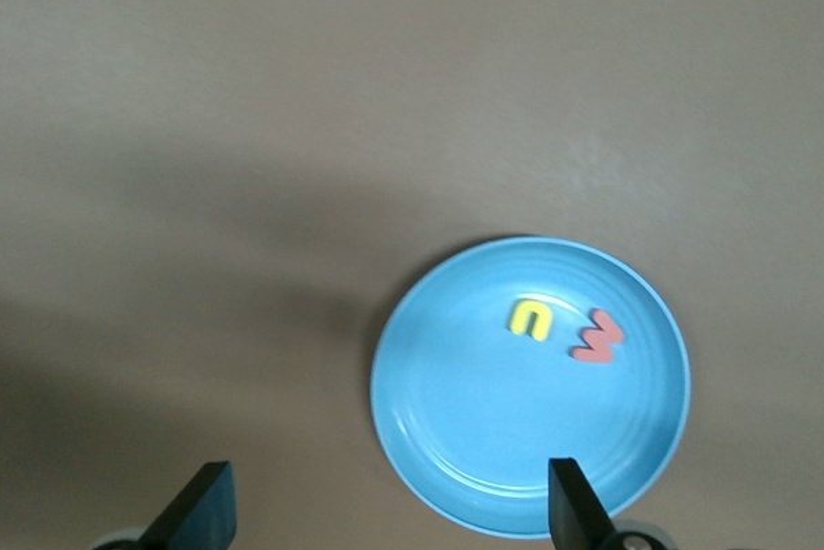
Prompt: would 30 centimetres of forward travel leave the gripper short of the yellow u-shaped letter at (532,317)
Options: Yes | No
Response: No

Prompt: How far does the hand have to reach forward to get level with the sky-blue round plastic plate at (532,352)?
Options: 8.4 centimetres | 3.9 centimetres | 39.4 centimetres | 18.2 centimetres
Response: 18.2 centimetres

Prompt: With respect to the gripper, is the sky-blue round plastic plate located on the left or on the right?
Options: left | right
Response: right

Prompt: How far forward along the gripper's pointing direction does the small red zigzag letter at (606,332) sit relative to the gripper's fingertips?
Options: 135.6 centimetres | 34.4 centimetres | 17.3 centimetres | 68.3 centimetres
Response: 17.3 centimetres

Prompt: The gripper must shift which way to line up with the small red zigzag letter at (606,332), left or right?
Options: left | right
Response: right

